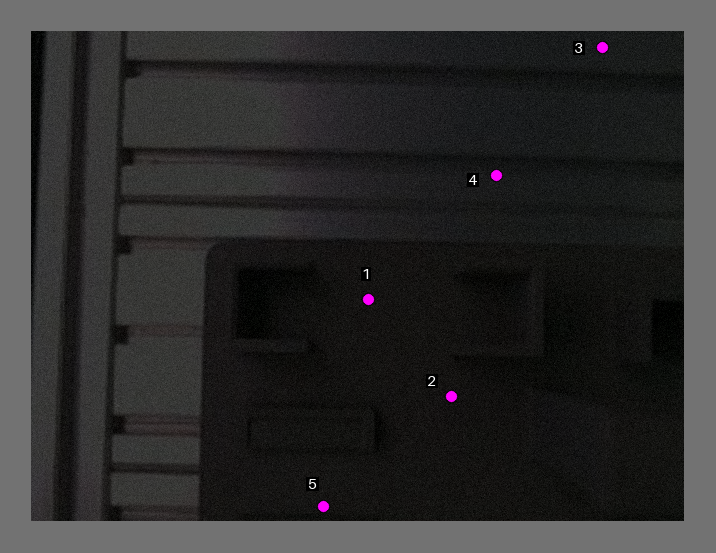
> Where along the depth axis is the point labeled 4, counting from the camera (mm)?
401 mm
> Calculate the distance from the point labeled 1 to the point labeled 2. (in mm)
55 mm
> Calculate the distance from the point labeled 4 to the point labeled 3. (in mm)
76 mm
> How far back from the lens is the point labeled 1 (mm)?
391 mm
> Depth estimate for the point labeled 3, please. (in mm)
404 mm
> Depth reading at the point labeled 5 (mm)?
383 mm
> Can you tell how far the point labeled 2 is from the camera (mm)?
387 mm
